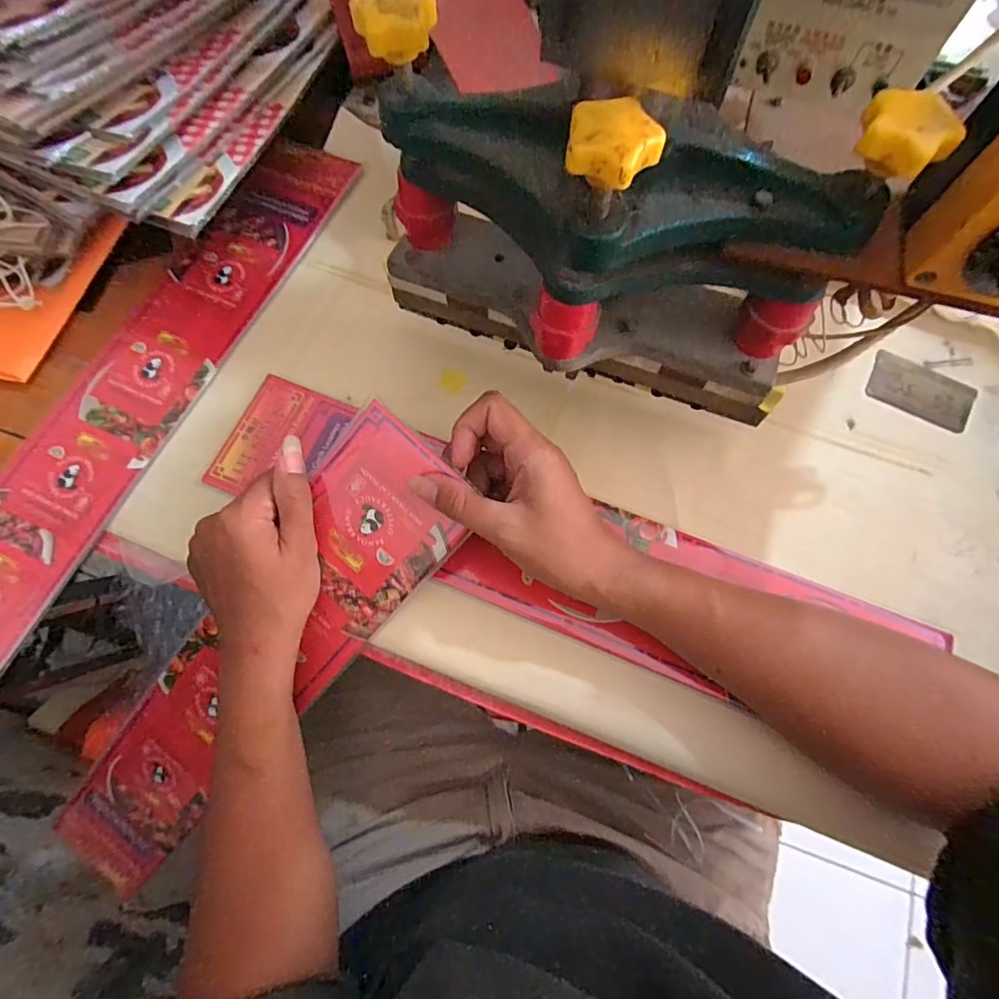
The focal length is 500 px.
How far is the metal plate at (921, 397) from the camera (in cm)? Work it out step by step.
Endpoints: (870, 371), (970, 415)
Actual size ≈ 9.1 cm
Size in the image = √((970 - 870)² + (415 - 371)²) = 109 px
Distance = focal length × actual size / size in the image = 500 × 9.1 / 109 = 41.7 cm
